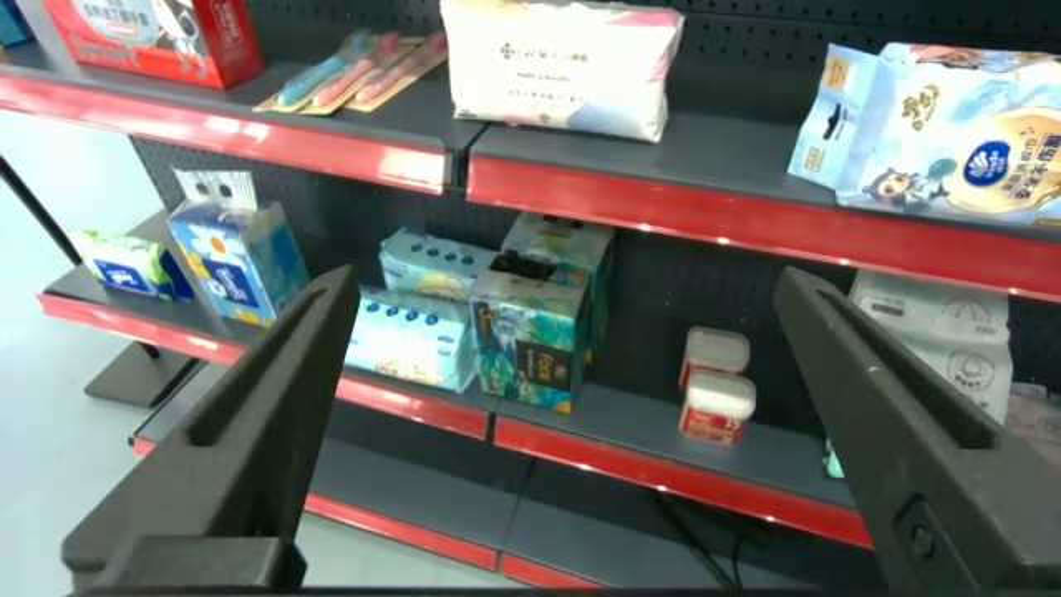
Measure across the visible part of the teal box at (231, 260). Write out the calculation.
True span ≈ 15.1 cm
Edge pixels: (199, 279), (290, 228)
Span in the image = √((290 - 199)² + (279 - 228)²) = 104 px
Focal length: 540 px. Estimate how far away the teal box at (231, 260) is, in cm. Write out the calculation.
Depth = focal length · true span / span in the image = 540 · 15.1 / 104 = 78.4 cm
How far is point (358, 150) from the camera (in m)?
0.503
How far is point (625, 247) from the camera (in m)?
0.783
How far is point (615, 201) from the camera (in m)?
0.456
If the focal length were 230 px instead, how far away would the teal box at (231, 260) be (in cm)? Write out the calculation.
Depth = focal length · true span / span in the image = 230 · 15.1 / 104 = 33.4 cm
